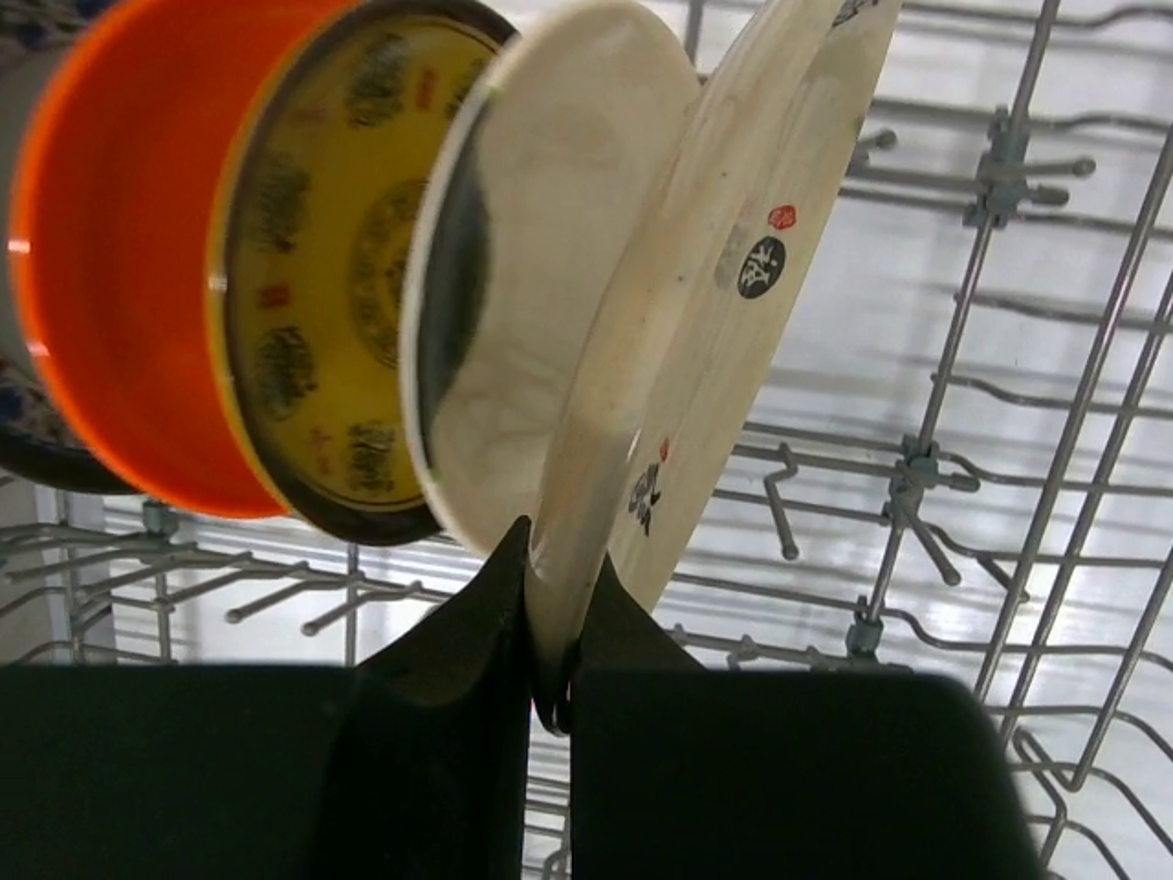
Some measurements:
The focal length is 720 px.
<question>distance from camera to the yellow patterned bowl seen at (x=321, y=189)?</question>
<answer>173 mm</answer>
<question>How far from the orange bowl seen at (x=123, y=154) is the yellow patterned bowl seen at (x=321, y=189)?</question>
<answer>43 mm</answer>
